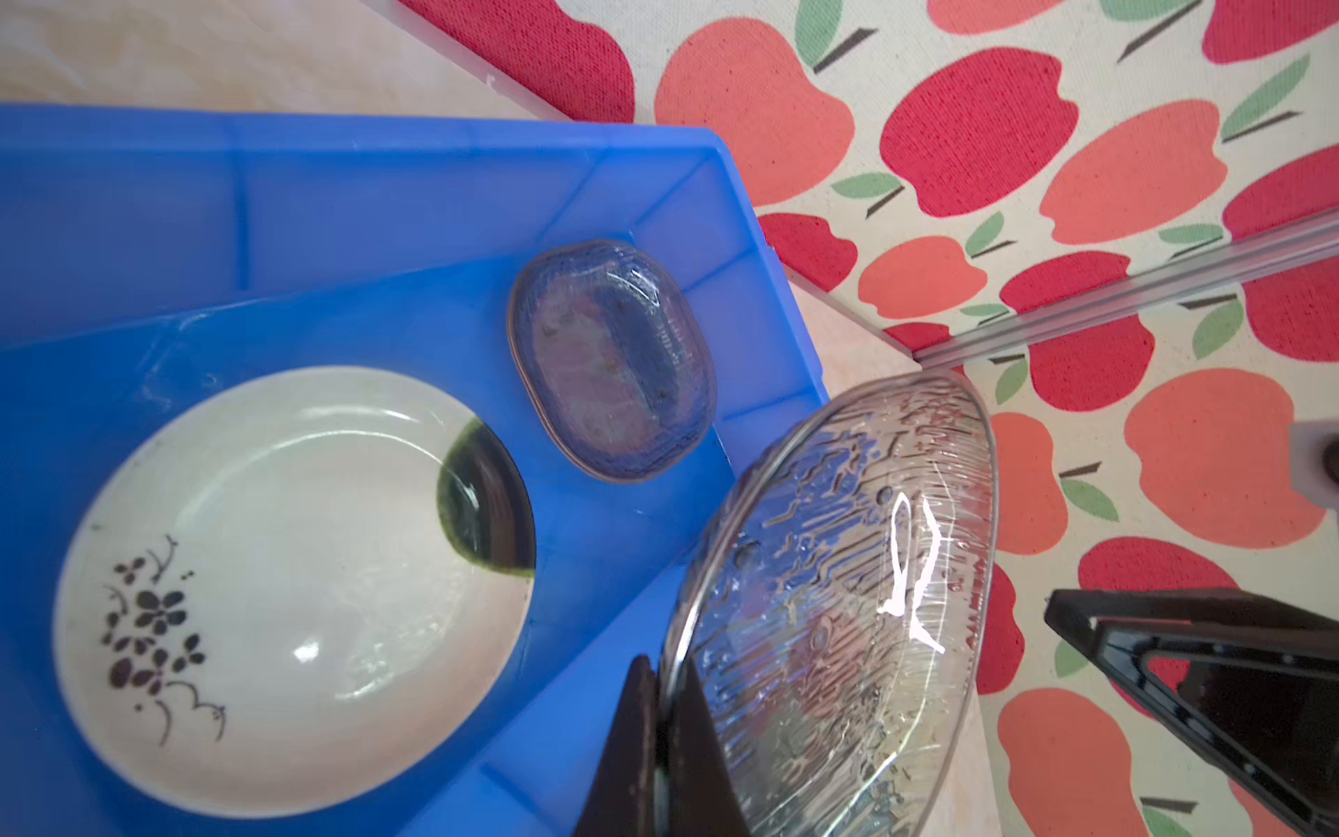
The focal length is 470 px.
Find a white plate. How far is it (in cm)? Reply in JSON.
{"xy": [341, 635], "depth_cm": 18.9}
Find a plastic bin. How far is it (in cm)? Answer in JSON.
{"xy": [216, 251], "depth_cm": 16.3}
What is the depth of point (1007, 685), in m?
0.627
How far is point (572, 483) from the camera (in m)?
0.282
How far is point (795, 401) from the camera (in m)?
0.324
